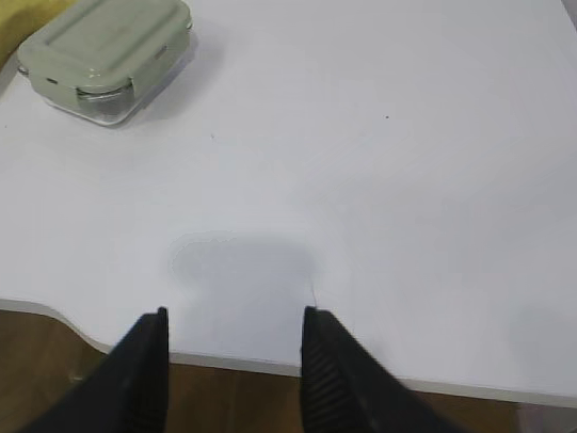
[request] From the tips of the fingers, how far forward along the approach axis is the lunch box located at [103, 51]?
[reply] The lunch box located at [103, 51] is 343 mm ahead.
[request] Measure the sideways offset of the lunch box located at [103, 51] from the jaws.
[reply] 96 mm left, more or less.
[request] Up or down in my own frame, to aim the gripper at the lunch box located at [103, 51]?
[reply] In the end effector's frame, pointing straight at the lunch box located at [103, 51] requires the gripper to move up.
